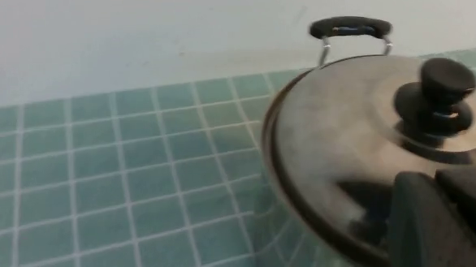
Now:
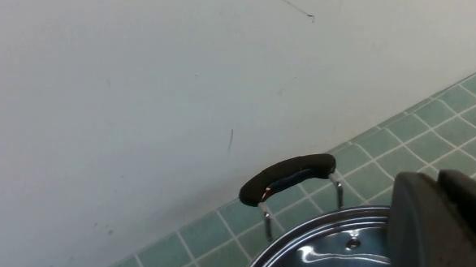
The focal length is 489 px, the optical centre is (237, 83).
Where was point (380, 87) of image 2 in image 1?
[435, 11]
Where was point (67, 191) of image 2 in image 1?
[161, 1]
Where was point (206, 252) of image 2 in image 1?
[249, 97]
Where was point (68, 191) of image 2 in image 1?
[162, 1]
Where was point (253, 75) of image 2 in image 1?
out of view
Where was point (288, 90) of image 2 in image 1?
out of view
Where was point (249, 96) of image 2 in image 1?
out of view
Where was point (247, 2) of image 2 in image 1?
out of view
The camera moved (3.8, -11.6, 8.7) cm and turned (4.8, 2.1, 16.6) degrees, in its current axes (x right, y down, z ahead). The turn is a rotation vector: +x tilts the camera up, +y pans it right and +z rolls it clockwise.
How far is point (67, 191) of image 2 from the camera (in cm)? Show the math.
In image 1: (161, 1)
Lens distortion: small
With the camera's turn undone = (161, 1) rotated by (-4.8, -2.1, -16.6) degrees = (129, 69)
Shift in y = 69 - 191 = -122 px
Pixels from centre = 69 - 83 = -14 px
Depth = (focal length * move down - pixels from centre * move ahead) / shift = (489 * (-11.6) - (-14) * 8.7) / (-122) = (-5672.4 - (-121.8)) / (-122) = -5550.6 / (-122) = 45.5 cm
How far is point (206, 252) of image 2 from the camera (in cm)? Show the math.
In image 1: (249, 97)
Lens distortion: small
With the camera's turn undone = (249, 97) rotated by (-4.8, -2.1, -16.6) degrees = (241, 136)
Shift in y = 136 - 252 = -116 px
Pixels from centre = 136 - 83 = 53 px
Depth = (focal length * move down - pixels from centre * move ahead) / shift = (489 * (-11.6) - 53 * 8.7) / (-116) = (-5672.4 - 461.1) / (-116) = -6133.5 / (-116) = 52.9 cm
